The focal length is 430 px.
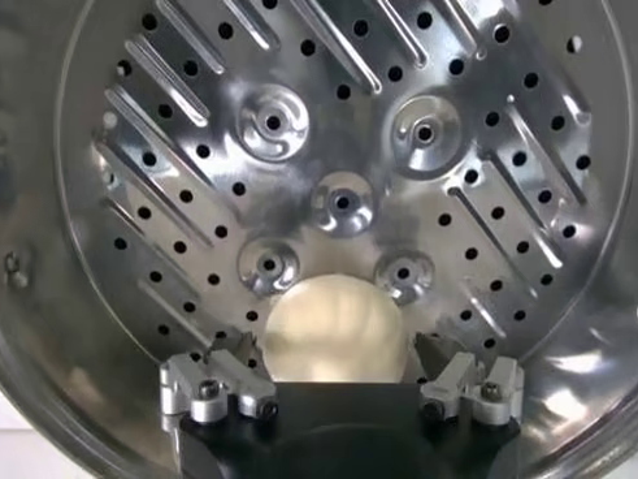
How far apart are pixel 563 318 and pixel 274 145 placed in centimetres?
18.5

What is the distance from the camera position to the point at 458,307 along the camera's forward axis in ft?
0.835

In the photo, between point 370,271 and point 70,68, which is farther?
point 370,271

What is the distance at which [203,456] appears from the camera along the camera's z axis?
0.133 metres

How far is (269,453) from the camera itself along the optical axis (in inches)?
5.15

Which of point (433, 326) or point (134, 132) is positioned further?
point (433, 326)

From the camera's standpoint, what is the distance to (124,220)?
0.742ft

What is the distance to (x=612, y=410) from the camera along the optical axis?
197 mm

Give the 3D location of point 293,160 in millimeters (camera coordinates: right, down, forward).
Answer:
(-13, -40, 221)

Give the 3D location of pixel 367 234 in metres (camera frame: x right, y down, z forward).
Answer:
(0.026, -0.002, 0.236)

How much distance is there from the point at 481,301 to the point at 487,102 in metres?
0.109

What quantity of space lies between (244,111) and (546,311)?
0.646 feet

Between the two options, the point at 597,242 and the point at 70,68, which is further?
the point at 597,242

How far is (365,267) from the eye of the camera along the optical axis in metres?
0.242

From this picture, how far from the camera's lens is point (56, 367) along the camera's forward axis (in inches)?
7.18

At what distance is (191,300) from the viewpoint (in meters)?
0.246

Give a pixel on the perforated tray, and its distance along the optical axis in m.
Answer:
[156,195], 0.225 m

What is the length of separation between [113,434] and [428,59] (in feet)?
0.777
